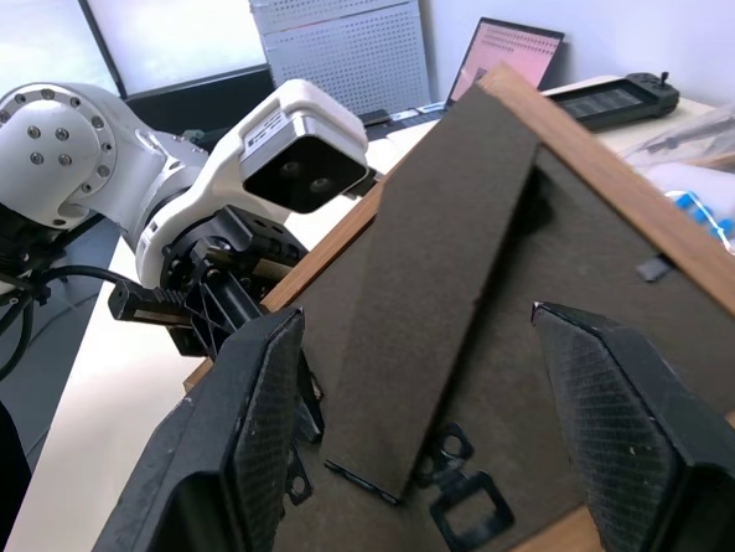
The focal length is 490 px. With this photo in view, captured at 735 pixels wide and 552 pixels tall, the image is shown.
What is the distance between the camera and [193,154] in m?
0.26

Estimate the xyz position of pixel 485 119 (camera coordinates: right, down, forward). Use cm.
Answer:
(3.6, -4.9, 15.0)

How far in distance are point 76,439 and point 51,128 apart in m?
0.27

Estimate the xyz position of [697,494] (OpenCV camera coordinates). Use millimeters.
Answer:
(40, 27, 59)

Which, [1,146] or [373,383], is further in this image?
[1,146]

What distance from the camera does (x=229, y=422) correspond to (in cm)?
6.5

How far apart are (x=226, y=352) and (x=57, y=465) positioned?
38.7 centimetres

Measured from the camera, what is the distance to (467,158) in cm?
15.0

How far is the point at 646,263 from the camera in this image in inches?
4.50

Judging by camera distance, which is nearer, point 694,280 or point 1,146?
point 694,280

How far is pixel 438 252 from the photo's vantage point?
0.481 ft

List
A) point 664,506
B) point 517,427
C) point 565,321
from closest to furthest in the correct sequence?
point 664,506 < point 565,321 < point 517,427

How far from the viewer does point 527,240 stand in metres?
0.14

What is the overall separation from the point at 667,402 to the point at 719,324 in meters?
0.05

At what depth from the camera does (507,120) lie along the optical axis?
0.15 m

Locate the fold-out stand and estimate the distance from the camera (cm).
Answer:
(446, 285), 14.2 cm

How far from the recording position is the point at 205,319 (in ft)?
0.63

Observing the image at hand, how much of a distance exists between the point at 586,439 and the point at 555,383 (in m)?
0.02
